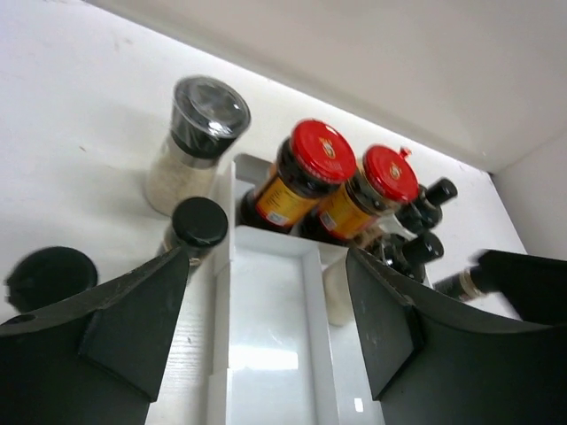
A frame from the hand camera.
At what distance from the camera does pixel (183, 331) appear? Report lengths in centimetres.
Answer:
29.9
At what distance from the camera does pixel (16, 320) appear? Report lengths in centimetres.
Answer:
7.1
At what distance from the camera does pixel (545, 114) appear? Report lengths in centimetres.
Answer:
70.1
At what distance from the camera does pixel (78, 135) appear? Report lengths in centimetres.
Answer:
34.7
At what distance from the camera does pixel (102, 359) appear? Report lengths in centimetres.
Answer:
7.7
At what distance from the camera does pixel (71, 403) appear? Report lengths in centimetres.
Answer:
6.8
